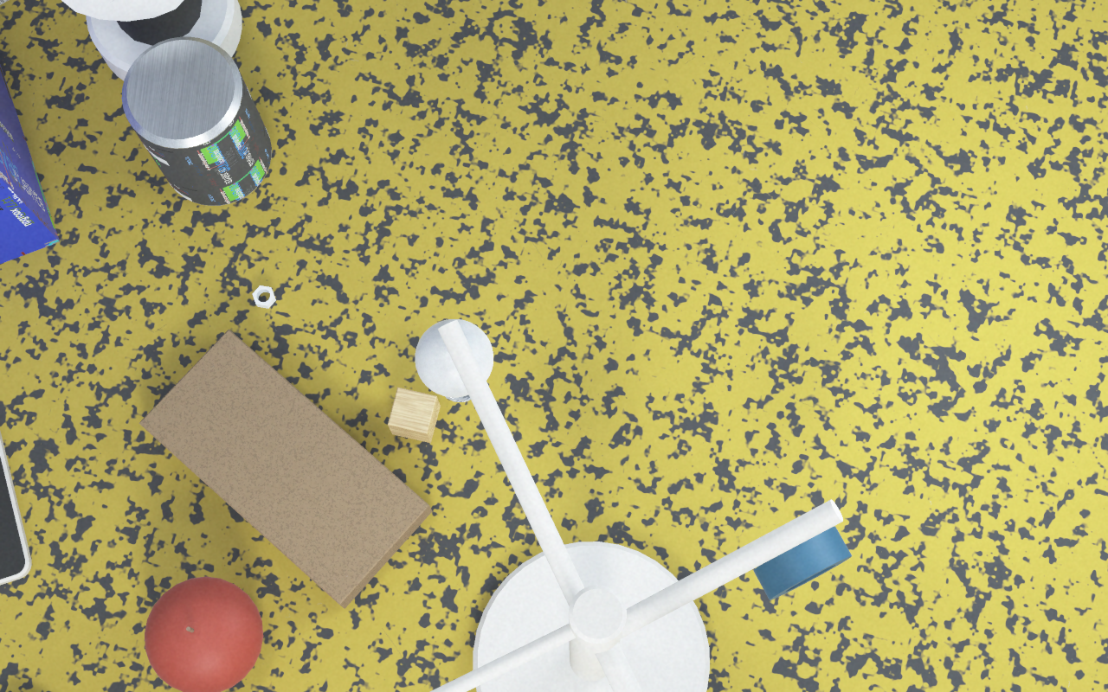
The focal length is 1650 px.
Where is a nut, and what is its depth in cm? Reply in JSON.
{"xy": [261, 291], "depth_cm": 108.1}
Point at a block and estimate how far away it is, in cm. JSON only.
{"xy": [414, 414], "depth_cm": 103.1}
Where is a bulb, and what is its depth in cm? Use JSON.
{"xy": [442, 364], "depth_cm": 88.0}
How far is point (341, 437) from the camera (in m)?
1.033
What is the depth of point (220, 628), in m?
0.965
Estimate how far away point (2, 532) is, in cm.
103.6
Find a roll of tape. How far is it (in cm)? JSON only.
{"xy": [802, 563], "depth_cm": 91.5}
